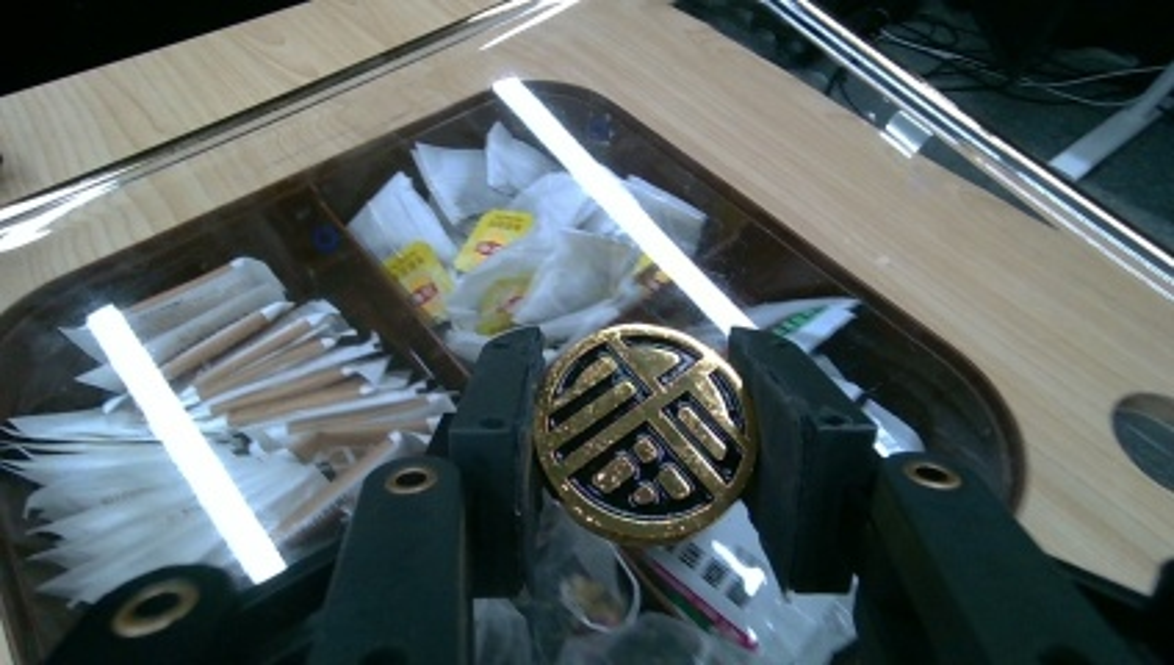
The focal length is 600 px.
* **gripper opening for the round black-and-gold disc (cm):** 3.2
